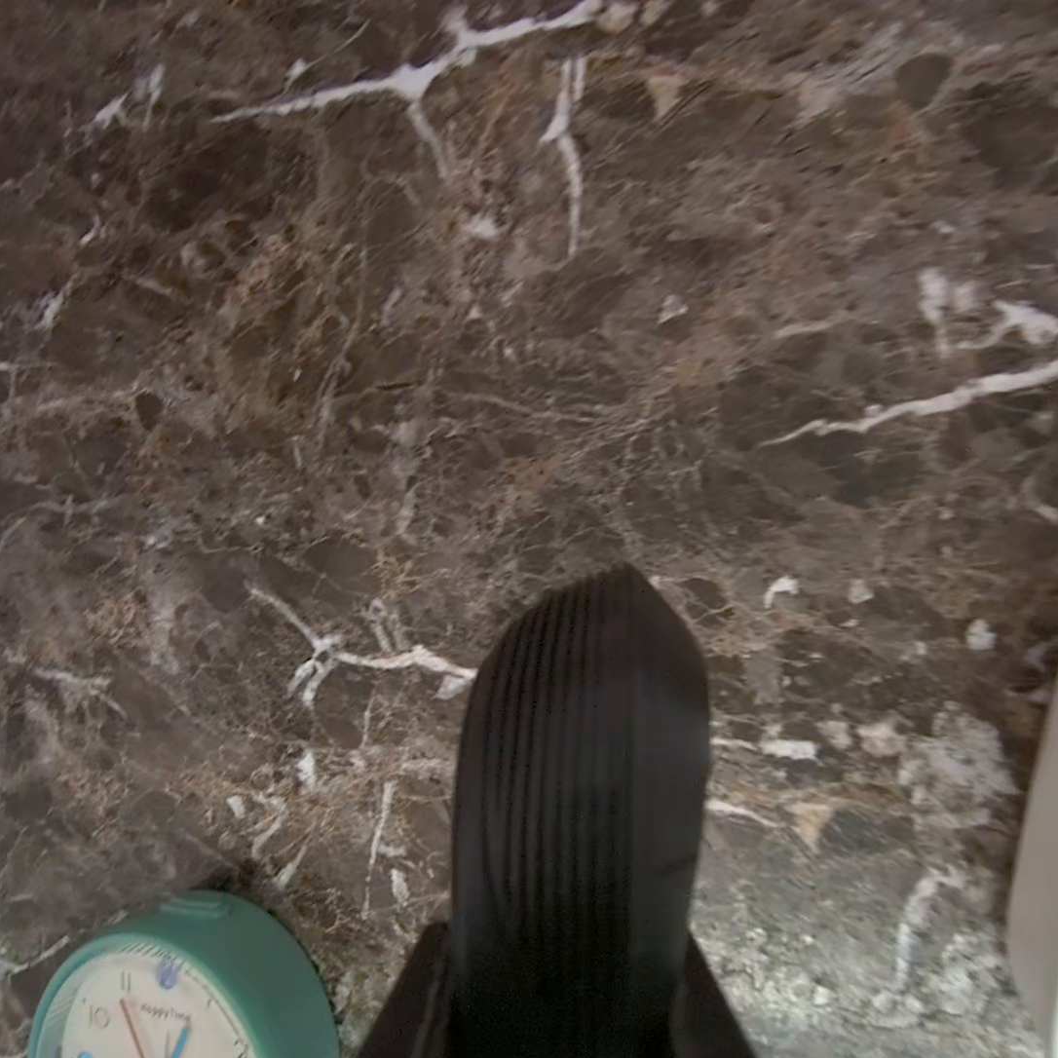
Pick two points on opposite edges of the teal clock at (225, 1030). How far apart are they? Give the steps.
Actual span ~ 12.1 cm
Edges: (32, 1030), (335, 1030)
Apparent span = 335 - 32 = 303 px
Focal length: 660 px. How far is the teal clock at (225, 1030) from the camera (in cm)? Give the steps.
Depth = focal length * actual span / apparent span = 660 * 12.1 / 303 = 26.4 cm
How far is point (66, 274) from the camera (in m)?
0.316
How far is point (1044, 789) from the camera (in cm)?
18.2
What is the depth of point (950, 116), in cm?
21.1
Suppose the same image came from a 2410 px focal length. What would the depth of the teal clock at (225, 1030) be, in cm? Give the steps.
Depth = focal length * actual span / apparent span = 2410 * 12.1 / 303 = 96.2 cm
